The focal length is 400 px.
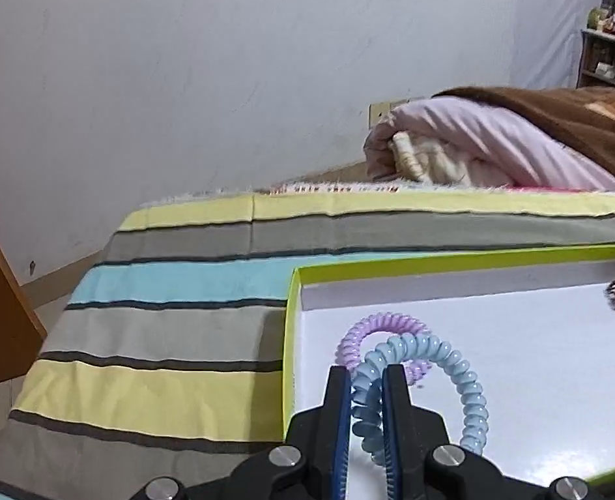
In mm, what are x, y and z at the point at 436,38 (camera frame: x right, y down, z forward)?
(454, -802, 1293)

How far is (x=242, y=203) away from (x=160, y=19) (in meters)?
0.844

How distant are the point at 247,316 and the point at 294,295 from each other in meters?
0.045

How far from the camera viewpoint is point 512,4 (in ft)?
4.417

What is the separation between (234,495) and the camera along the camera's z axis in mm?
61

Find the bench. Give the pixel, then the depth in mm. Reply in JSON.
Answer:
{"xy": [162, 321], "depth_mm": 251}

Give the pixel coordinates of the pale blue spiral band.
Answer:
[436,354]

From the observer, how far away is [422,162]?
1.981 ft

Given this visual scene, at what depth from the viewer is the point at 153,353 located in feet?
0.753

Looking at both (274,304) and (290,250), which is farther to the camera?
(290,250)

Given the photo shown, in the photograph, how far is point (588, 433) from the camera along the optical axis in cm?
15.2

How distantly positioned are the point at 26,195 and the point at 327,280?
1.099m

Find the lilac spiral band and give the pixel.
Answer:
[380,328]

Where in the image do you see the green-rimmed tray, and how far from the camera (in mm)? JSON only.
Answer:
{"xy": [292, 347], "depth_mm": 192}

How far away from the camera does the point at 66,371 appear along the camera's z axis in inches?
8.58

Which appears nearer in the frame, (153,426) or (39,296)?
(153,426)

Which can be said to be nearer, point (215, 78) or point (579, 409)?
point (579, 409)

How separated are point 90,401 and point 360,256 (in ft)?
0.682

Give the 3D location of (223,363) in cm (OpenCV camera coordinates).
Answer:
(-4.9, 6.4, 22.0)

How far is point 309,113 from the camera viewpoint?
1.242 meters

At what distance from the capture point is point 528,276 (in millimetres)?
238
